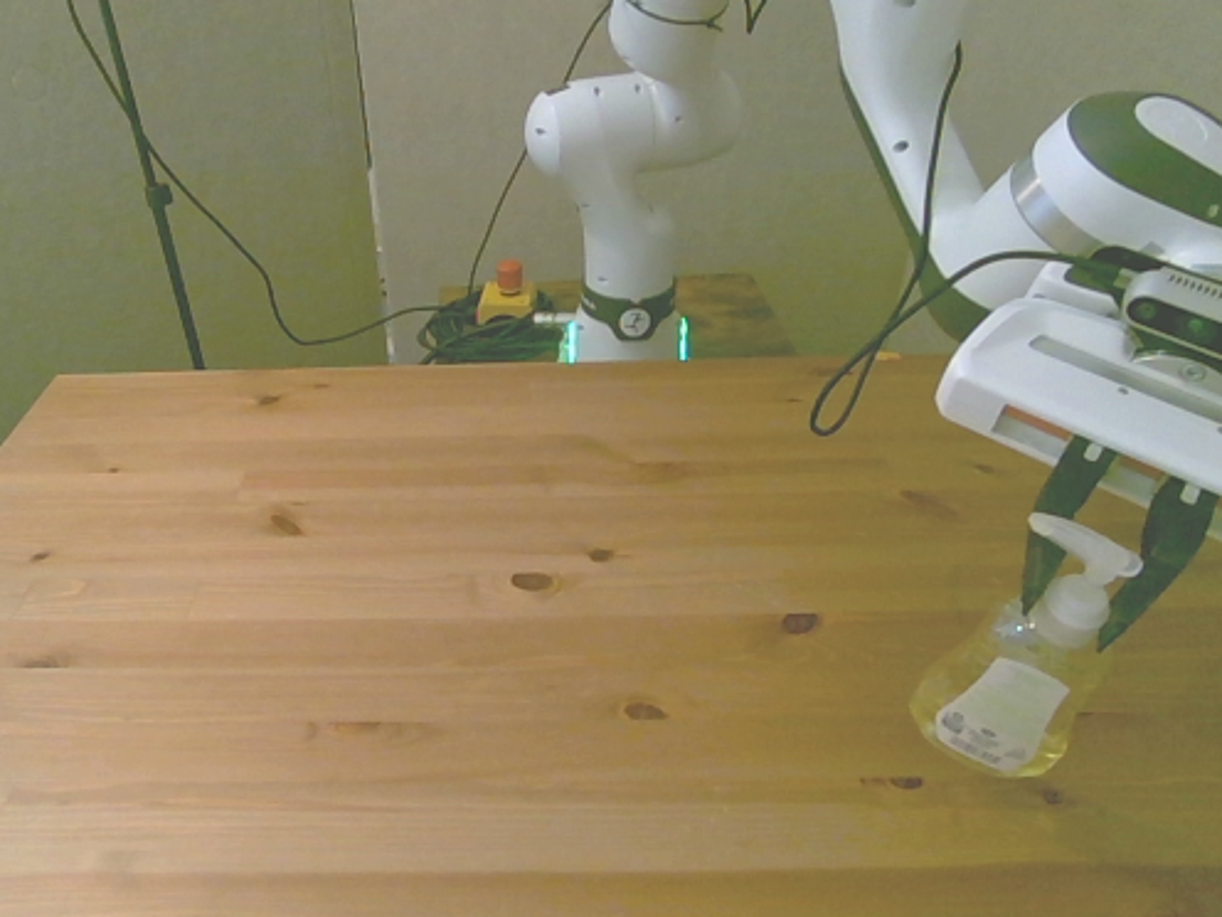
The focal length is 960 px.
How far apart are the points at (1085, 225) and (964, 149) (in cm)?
15.9
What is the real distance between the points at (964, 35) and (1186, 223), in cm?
22.2
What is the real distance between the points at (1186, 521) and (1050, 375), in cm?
9.3
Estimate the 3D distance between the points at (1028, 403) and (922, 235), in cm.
21.0
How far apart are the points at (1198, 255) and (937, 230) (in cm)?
15.7
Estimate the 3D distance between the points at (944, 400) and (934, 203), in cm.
20.2
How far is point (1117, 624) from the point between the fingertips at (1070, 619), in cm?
1.8
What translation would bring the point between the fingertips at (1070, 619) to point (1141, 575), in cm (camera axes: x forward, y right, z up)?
0.0, 3.1, 1.9
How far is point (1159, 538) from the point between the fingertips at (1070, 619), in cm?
5.9
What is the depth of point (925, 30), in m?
0.642
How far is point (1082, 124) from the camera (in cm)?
53.1
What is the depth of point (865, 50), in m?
0.664
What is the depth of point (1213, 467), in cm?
44.8
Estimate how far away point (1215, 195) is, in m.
0.503
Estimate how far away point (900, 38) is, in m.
0.646
